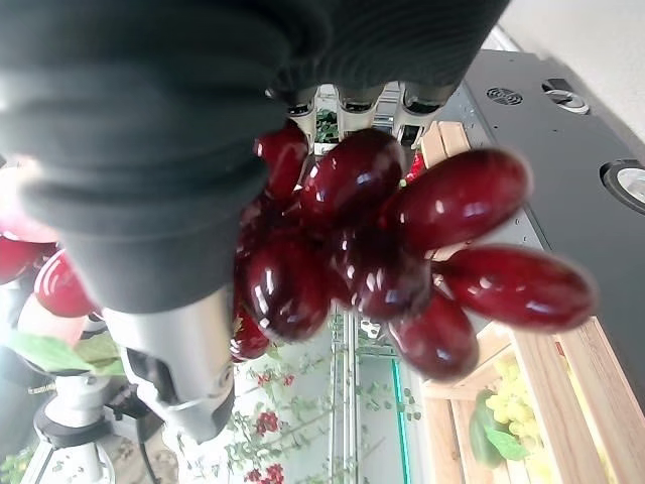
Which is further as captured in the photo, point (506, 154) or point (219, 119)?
point (506, 154)

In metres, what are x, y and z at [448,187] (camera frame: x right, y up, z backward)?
(0.038, 0.019, -0.087)

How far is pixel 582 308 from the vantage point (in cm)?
9.8

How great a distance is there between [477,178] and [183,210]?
0.243 feet

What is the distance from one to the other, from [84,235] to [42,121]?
0.019 metres

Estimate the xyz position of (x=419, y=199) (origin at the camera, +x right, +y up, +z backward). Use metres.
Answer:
(0.032, 0.017, -0.090)

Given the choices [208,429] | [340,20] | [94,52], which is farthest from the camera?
[208,429]

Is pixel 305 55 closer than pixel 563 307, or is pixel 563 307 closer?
pixel 305 55

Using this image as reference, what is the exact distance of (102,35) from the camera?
4.1cm

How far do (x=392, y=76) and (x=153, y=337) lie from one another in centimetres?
8.7

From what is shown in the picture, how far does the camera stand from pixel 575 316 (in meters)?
0.099

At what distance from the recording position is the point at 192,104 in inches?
1.96

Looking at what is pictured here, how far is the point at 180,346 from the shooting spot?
72 millimetres

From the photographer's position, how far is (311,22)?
0.195 feet

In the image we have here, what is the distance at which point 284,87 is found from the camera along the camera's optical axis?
85 mm

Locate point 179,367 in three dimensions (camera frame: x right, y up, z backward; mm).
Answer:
(-30, -25, -74)

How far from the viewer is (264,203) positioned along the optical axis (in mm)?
114

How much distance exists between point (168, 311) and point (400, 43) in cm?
7.8

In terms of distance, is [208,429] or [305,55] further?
[208,429]

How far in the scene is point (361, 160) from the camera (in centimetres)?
9.3

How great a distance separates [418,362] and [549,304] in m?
0.044

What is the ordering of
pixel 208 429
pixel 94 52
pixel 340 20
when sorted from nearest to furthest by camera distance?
pixel 94 52, pixel 340 20, pixel 208 429
